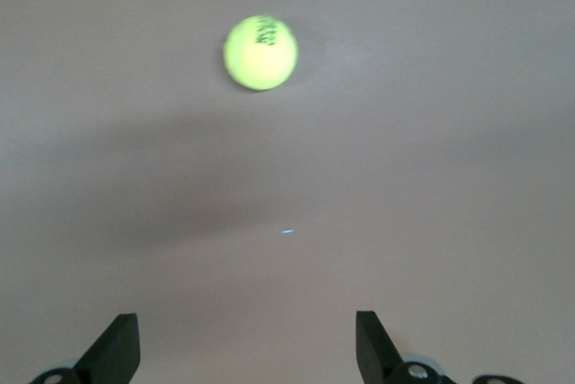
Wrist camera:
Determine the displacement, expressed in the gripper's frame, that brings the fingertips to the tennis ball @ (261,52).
right by 0.003 m, then up by 0.157 m, then forward by 0.187 m

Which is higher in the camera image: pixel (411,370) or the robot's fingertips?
the robot's fingertips

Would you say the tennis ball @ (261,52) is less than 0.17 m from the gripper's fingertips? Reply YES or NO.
NO

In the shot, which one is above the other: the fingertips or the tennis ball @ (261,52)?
the tennis ball @ (261,52)

